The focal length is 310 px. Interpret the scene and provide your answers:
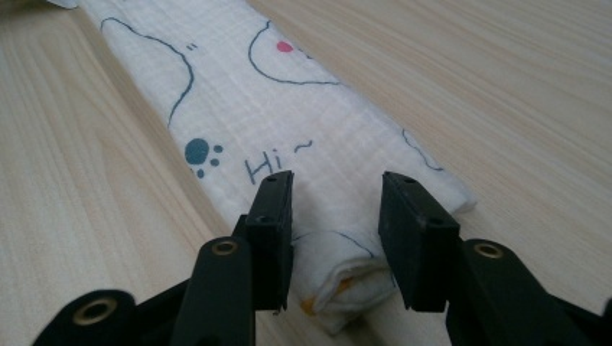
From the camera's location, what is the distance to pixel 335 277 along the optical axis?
0.09 meters

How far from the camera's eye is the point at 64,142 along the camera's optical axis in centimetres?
14.5

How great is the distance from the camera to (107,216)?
12.4cm

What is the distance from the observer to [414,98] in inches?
5.92

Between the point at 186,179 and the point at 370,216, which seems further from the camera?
the point at 186,179

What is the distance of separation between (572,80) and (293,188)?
15.4 centimetres

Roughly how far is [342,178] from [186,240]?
64mm

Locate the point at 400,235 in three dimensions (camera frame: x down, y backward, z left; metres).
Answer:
(0.015, -0.077, -0.023)

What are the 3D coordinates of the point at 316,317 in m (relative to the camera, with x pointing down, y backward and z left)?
(0.047, -0.102, -0.004)

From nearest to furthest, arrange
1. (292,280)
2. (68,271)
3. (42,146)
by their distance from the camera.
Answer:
(292,280)
(68,271)
(42,146)

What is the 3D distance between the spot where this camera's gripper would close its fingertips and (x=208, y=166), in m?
0.05

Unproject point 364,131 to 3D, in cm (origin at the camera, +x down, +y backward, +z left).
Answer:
(-1.4, -10.5, -2.0)

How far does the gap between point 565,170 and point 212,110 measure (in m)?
0.15

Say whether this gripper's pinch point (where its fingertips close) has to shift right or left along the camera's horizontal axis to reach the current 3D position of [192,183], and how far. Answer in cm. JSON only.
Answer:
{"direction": "left", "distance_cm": 5.6}

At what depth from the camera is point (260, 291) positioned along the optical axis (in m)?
0.07

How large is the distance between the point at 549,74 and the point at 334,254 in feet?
0.50

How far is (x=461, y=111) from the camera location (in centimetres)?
14.5

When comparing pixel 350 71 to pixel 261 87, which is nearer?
pixel 261 87

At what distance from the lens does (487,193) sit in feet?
0.40

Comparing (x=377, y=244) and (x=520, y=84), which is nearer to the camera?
(x=377, y=244)

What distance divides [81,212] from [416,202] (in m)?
0.13

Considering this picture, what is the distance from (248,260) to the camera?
2.42 inches

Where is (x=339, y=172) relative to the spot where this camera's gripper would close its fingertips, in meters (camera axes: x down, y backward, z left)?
(-0.007, 0.013, -0.002)

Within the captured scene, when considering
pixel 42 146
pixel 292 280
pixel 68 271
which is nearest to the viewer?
pixel 292 280

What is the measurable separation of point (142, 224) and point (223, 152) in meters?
0.04

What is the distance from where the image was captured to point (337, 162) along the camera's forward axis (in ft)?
0.33

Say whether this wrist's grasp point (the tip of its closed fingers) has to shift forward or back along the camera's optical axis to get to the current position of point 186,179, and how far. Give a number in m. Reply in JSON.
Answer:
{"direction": "forward", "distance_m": 0.019}
